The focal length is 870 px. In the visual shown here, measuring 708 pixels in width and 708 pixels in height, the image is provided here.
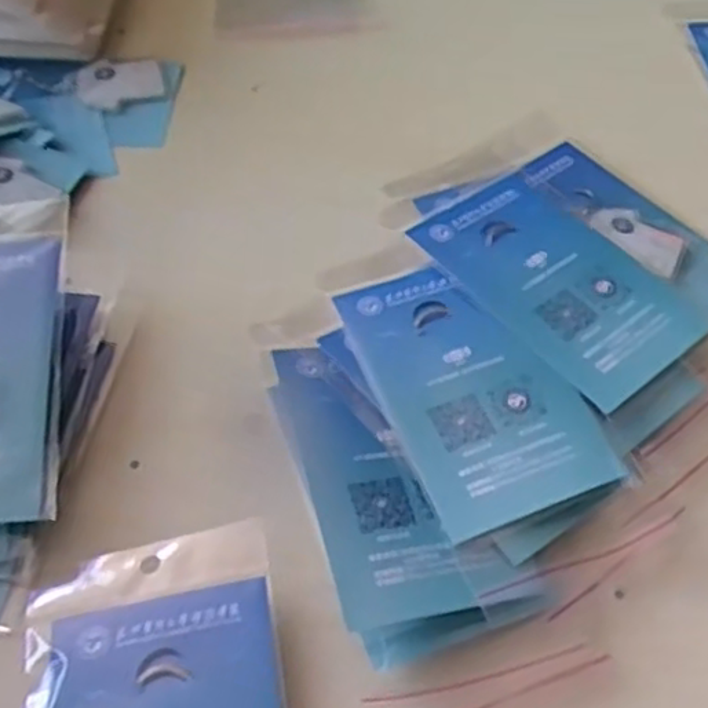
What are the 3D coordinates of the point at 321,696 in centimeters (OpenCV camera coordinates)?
(-1.0, 11.8, 30.4)

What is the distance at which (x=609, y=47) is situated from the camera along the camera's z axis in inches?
22.23

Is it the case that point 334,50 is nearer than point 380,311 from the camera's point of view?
No

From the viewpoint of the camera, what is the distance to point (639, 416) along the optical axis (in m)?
0.373

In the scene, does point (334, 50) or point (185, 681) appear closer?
point (185, 681)

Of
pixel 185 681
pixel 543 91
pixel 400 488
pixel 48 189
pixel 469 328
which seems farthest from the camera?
pixel 543 91

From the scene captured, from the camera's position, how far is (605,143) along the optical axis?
0.499 metres

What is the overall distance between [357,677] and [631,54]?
1.443 feet

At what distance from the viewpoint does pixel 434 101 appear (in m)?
0.556

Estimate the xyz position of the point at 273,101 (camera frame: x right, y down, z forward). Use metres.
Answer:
(-0.050, -0.161, 0.556)

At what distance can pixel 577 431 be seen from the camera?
364mm

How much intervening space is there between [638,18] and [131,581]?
47.7 cm

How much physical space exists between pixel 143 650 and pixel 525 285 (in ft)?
0.744

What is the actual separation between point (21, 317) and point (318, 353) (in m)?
0.129

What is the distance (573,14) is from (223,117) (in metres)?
0.251

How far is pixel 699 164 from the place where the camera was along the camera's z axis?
48.9 cm

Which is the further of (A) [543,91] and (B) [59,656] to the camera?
(A) [543,91]

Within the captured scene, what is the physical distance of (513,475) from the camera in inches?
13.87

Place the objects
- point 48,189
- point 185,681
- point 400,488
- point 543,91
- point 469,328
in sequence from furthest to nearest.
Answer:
point 543,91 → point 48,189 → point 469,328 → point 400,488 → point 185,681

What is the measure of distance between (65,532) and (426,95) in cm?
35.0

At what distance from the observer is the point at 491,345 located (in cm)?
39.0

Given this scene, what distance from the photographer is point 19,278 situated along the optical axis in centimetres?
40.5

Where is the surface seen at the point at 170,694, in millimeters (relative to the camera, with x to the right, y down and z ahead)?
(-64, 121, 316)
